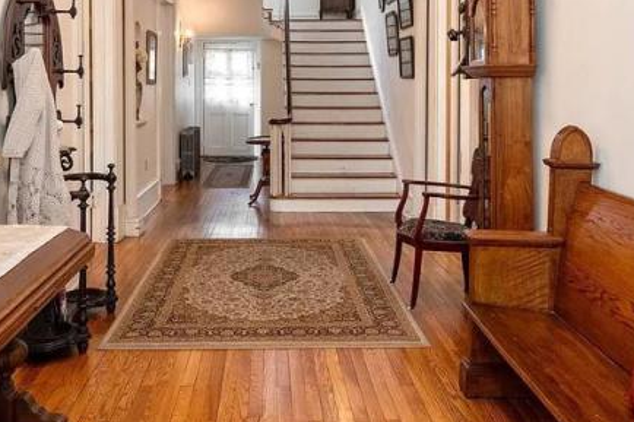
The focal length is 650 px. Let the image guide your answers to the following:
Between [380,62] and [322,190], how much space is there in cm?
272

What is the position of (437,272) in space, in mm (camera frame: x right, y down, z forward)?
(785, 386, 4533)

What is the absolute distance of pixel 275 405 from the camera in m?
2.64

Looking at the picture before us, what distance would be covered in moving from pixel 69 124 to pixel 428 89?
9.55 ft

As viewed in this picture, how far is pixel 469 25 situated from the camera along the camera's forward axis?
3.51m

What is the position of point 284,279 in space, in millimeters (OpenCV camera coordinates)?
(-228, 423, 4246)

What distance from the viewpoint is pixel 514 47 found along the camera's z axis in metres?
3.15

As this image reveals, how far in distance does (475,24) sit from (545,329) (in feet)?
5.32

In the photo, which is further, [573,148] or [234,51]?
[234,51]

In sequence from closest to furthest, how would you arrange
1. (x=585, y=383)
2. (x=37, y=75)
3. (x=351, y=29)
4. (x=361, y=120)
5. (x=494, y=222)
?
(x=585, y=383) → (x=37, y=75) → (x=494, y=222) → (x=361, y=120) → (x=351, y=29)

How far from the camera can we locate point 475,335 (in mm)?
2747

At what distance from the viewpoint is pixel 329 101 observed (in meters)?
8.34

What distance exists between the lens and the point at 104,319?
3.48 metres

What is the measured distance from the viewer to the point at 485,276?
8.96ft

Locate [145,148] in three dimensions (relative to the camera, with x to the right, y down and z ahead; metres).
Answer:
(-1.75, -0.65, 6.40)

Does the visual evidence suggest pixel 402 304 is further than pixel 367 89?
No

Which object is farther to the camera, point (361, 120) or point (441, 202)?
point (361, 120)

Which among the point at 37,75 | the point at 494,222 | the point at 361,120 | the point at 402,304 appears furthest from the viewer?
the point at 361,120

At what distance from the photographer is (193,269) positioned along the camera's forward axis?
4435mm

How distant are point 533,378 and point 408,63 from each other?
16.1 ft

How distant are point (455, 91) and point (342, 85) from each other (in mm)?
3650

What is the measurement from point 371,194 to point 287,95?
1833 mm

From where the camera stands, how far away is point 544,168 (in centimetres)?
333
